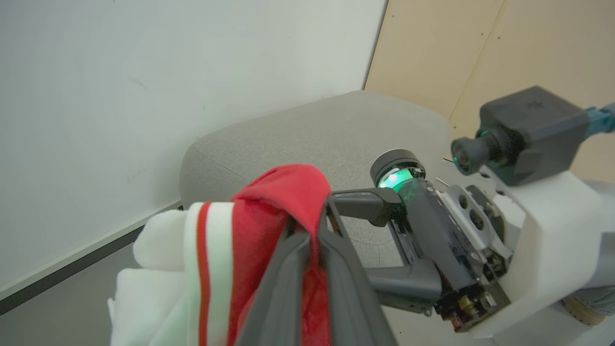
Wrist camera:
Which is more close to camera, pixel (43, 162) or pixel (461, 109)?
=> pixel (43, 162)
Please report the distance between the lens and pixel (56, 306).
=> 48.9 centimeters
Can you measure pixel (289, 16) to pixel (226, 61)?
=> 29.7 centimeters
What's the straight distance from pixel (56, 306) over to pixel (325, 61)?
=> 119.2 centimeters
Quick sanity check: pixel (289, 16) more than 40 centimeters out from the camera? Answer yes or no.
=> yes
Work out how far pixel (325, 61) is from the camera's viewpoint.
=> 108.8 centimeters
